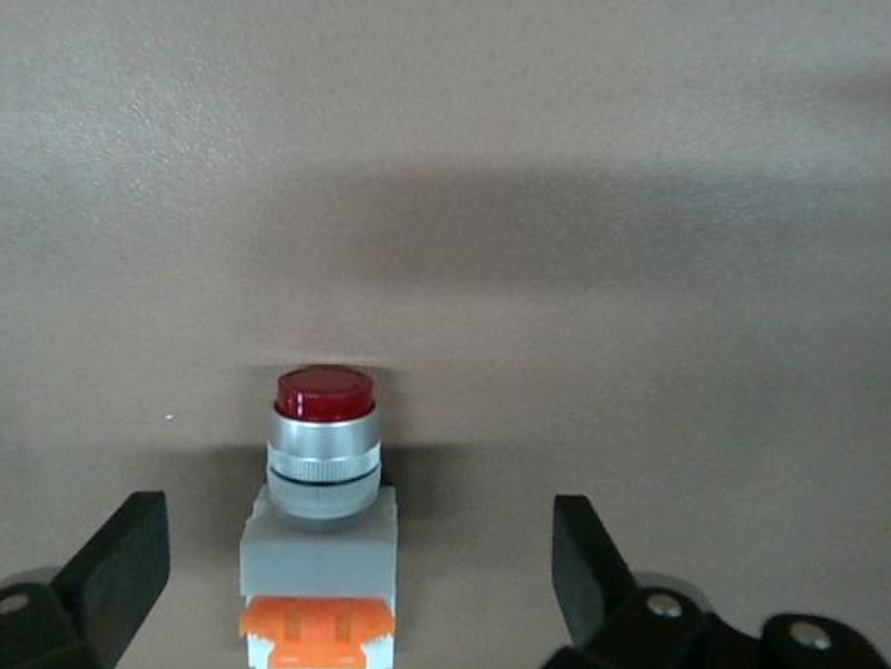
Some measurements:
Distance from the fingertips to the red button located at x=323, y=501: 0.016 m.
